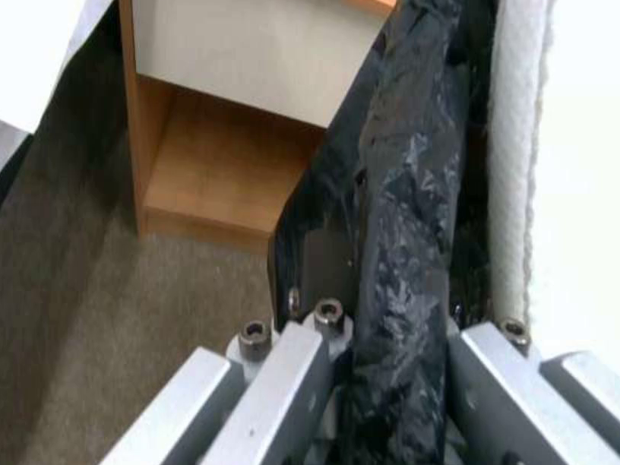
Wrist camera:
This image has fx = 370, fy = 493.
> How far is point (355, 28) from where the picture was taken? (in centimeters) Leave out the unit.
40.9
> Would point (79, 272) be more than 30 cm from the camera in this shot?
Yes.
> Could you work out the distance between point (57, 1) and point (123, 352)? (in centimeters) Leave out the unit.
47.4
